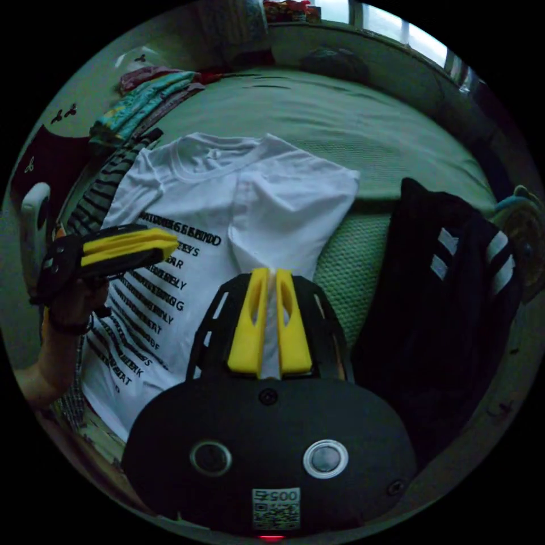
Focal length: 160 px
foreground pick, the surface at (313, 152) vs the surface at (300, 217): the surface at (300, 217)
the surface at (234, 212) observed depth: 21 cm
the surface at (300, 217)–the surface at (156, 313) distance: 25 cm
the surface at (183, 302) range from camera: 20 cm
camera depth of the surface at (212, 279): 20 cm
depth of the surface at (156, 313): 20 cm
